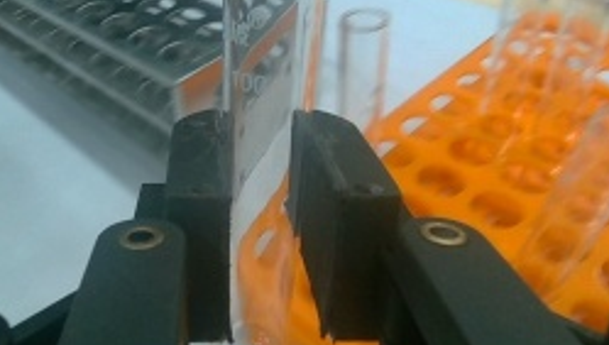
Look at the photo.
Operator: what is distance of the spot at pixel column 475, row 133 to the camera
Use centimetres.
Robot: I'd say 23.6 centimetres.
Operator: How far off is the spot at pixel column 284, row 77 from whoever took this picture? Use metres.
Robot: I'd estimate 0.073 metres.
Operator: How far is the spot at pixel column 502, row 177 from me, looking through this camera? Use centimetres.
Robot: Depth: 21.9 centimetres.
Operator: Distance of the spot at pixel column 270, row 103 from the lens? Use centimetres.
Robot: Depth: 7.5 centimetres.
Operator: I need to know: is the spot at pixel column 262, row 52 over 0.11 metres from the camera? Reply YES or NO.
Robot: NO.
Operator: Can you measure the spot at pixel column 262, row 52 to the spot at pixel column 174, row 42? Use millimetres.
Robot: Around 185 millimetres.
